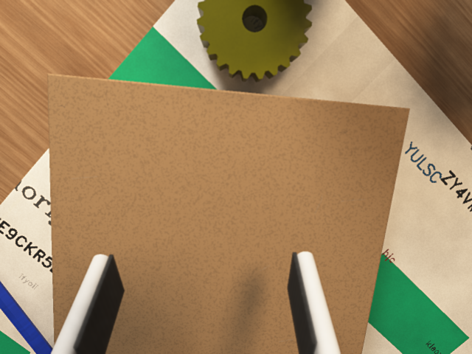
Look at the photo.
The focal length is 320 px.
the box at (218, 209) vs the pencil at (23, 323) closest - the box
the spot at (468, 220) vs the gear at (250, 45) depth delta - 4.0 cm
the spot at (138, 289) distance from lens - 17.3 cm
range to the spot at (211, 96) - 15.3 cm
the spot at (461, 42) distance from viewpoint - 17.2 cm
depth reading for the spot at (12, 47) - 16.7 cm
